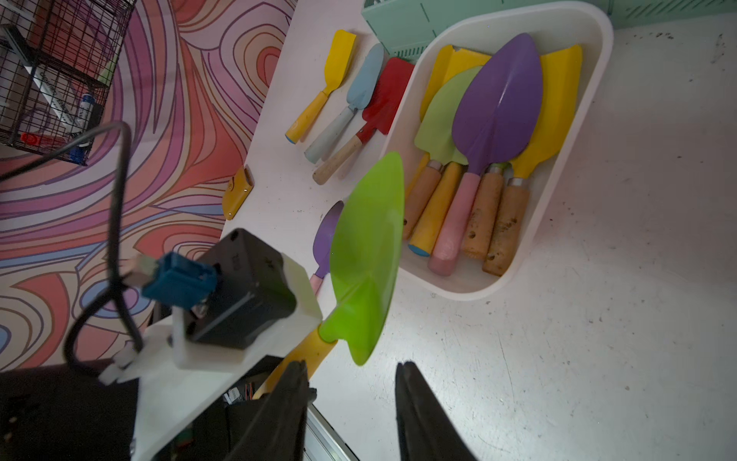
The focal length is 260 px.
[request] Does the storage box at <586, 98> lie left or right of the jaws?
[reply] right
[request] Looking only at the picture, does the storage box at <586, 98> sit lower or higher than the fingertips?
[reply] higher
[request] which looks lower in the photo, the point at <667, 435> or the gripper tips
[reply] the point at <667, 435>
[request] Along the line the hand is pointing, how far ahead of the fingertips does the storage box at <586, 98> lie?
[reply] approximately 14.5 cm
